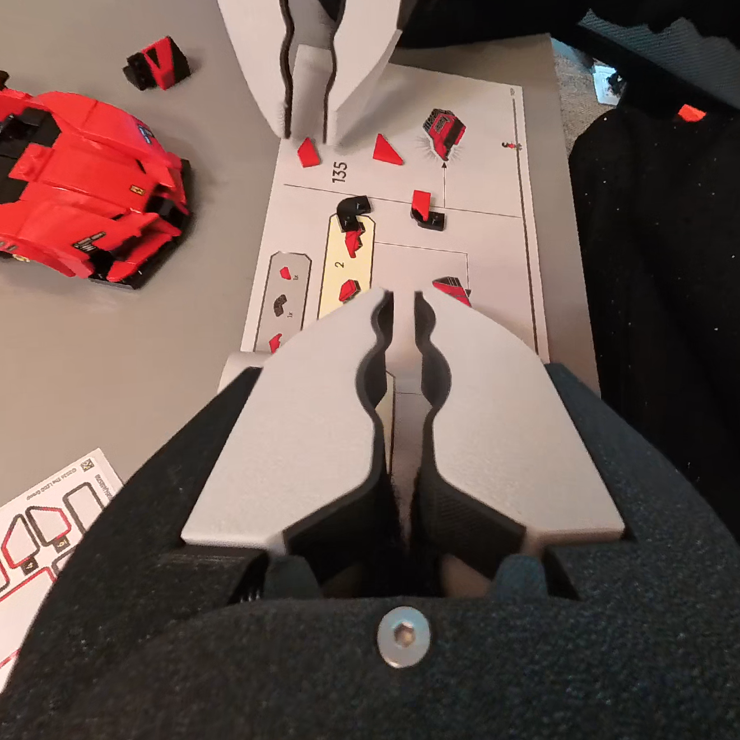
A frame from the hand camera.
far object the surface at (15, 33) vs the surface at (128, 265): The surface at (15, 33)
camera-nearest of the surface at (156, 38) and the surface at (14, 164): The surface at (14, 164)
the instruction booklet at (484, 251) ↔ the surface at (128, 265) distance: 148 mm
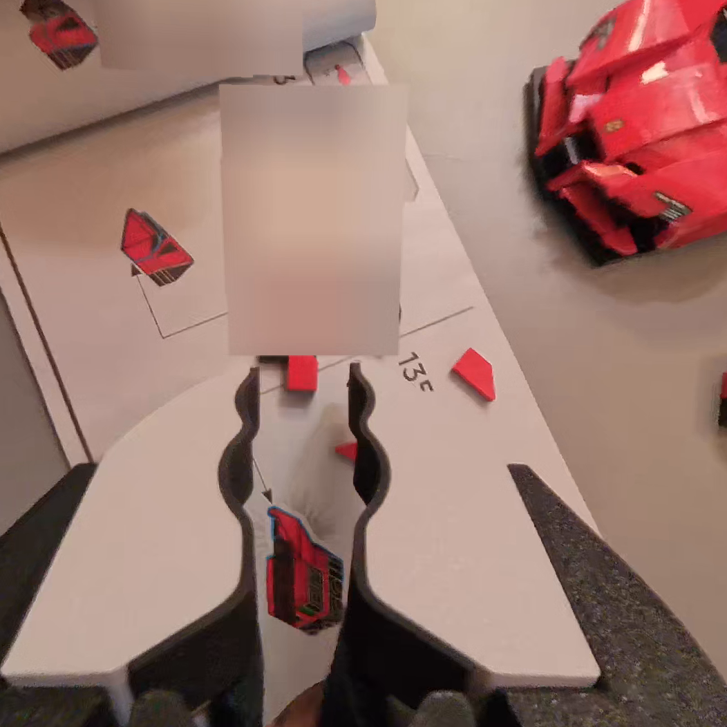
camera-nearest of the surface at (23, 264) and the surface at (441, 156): The surface at (23, 264)
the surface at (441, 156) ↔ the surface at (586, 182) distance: 42 mm
